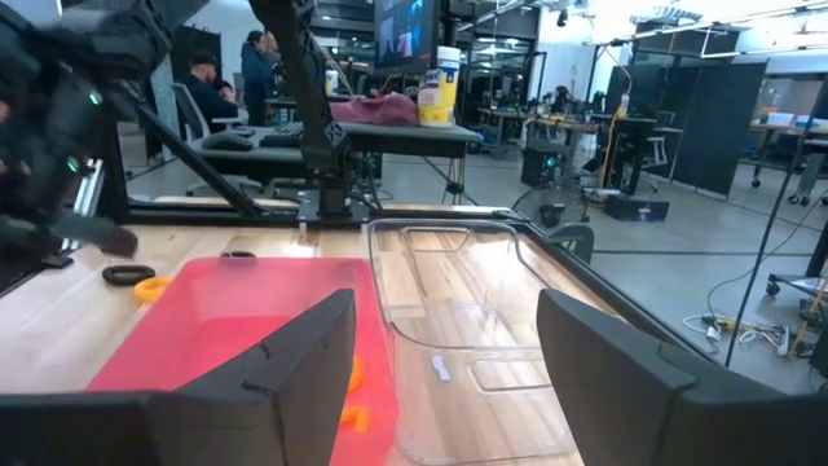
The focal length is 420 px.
The axial distance from the jaws to the red tray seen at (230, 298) is 296 mm.
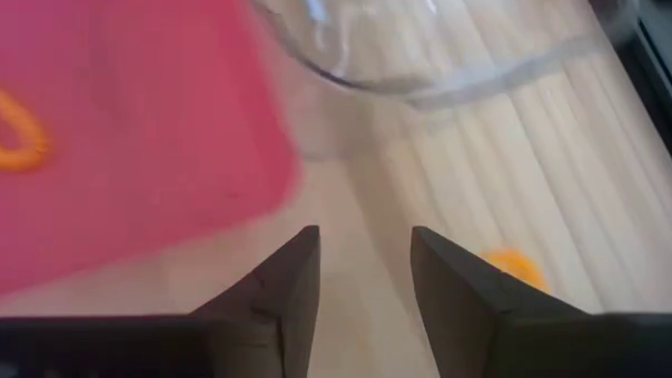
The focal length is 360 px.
The axial distance from the jaws to the orange spring keychain seen at (16, 160) is 79 mm.
